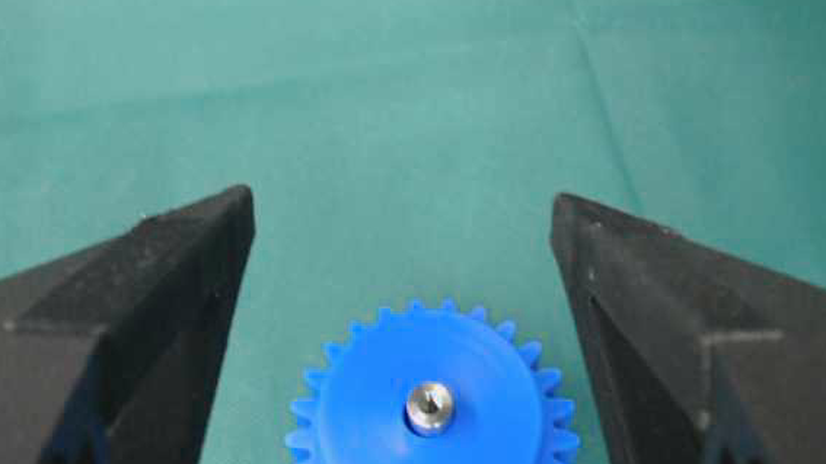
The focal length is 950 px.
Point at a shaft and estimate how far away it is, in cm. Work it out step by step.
Pixel: (429, 406)
Edge pixels: (429, 381), (429, 434)
Apparent size = 434 − 381 = 53 px
Real size ≈ 1.4 cm
Distance = focal length × real size / apparent size = 950 × 1.4 / 53 = 25.1 cm
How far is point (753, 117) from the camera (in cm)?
34.5
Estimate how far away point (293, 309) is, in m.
0.313
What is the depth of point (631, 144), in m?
0.341
